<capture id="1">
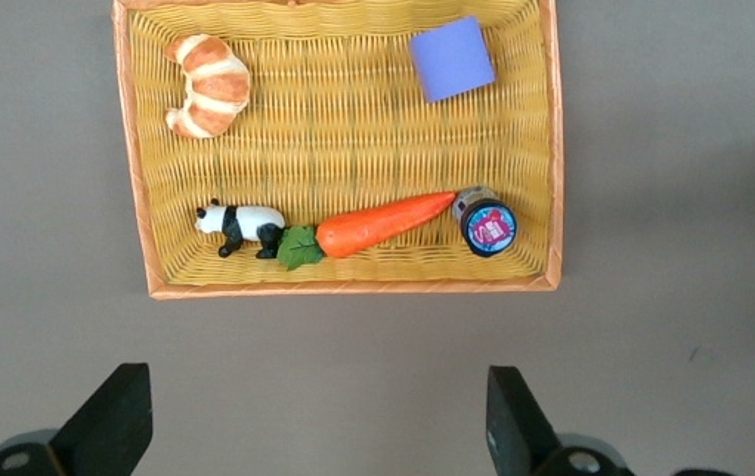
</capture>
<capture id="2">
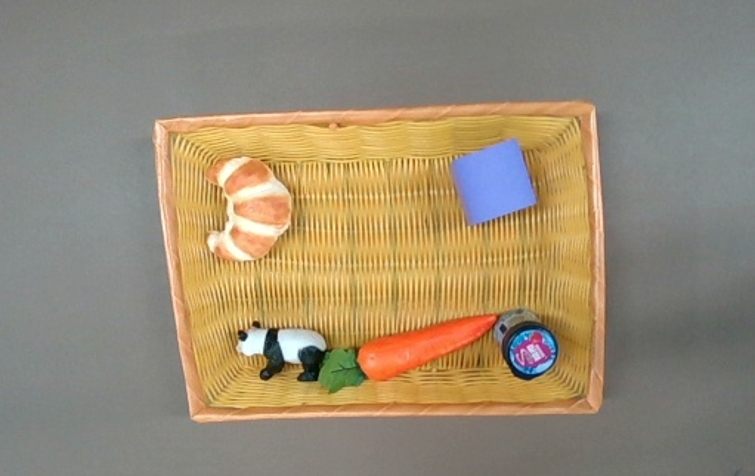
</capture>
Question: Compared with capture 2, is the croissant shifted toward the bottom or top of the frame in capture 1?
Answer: top

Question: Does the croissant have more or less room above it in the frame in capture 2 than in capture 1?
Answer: more

